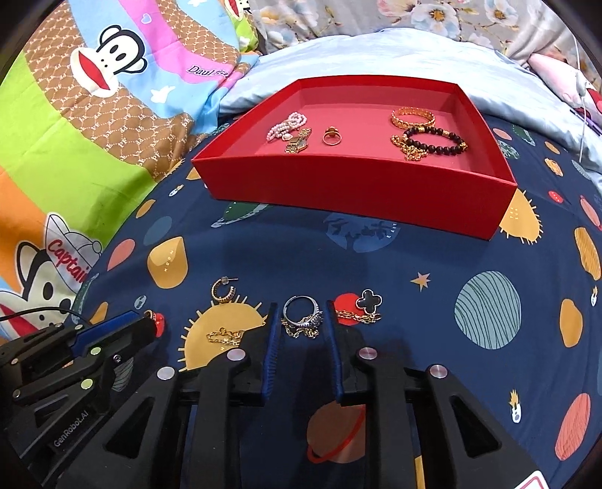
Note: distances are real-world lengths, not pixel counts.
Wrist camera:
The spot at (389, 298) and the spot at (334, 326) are 4.3 cm apart.
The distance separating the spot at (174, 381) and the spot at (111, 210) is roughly 30.3 cm.
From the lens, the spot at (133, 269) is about 18.5 cm away.
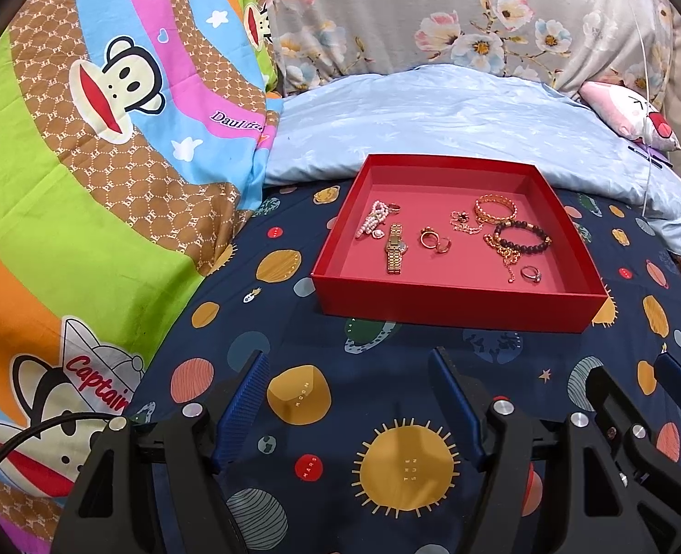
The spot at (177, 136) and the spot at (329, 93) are 58.4 cm apart.
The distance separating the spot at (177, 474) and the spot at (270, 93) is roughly 94.5 cm.
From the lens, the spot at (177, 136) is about 38.4 cm away.
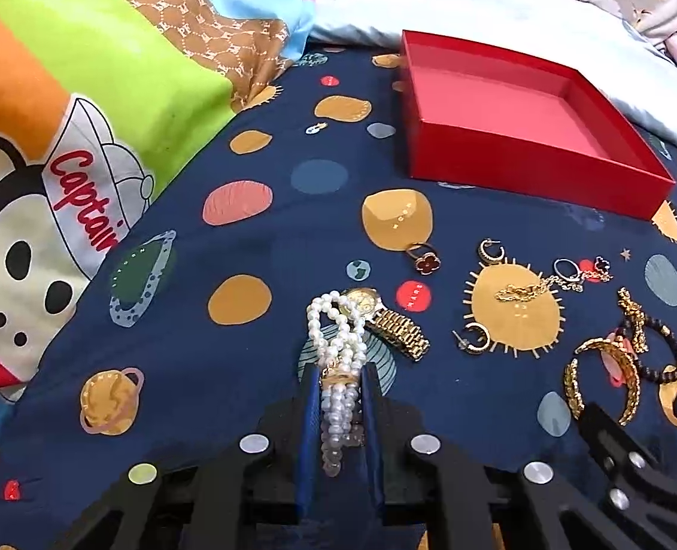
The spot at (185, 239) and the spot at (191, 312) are 5.5 cm apart.
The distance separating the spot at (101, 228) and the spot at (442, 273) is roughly 22.4 cm.
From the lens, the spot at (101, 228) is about 21.2 cm away.
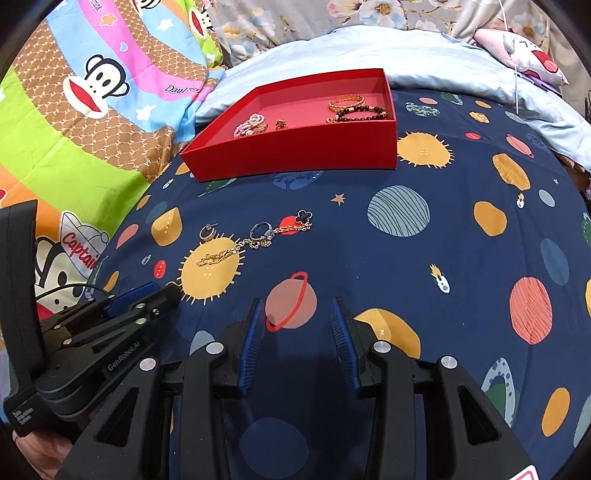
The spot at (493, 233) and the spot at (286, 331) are 16.7 cm apart.
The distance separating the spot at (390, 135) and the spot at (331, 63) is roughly 41.7 cm.
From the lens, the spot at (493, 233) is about 12.5 cm away.
